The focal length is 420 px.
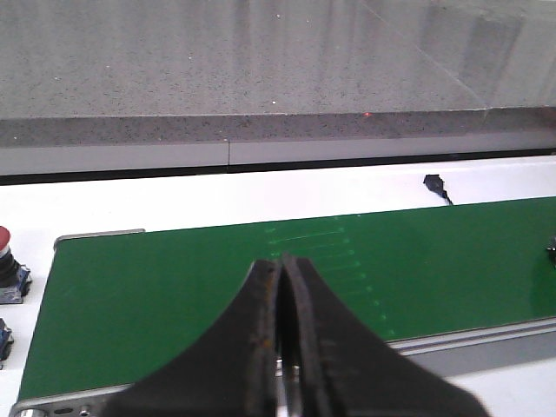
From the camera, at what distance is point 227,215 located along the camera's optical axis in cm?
53.4

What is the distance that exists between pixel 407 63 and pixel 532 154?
256mm

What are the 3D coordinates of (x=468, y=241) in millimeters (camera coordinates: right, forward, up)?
(187, 422, -52)

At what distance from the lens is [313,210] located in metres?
0.554

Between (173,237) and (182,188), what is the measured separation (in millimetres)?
176

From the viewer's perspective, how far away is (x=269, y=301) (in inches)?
3.49

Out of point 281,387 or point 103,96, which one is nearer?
point 281,387

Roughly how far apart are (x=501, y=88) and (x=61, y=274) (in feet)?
2.151

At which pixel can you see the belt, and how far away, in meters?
(175, 296), 0.351 meters

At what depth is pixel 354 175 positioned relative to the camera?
2.047ft

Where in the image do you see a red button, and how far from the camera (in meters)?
(6, 265), 0.392 meters

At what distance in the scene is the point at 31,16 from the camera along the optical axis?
0.767 m

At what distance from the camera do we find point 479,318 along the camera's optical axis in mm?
352

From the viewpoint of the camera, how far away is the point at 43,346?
30.9cm

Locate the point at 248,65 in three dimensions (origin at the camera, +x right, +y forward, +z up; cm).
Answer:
(-4.8, 67.1, 19.4)

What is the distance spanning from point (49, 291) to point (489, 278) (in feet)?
1.238

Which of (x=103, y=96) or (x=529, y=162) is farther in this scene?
(x=529, y=162)

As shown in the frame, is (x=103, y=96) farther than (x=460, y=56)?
No

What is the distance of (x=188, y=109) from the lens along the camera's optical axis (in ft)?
1.786
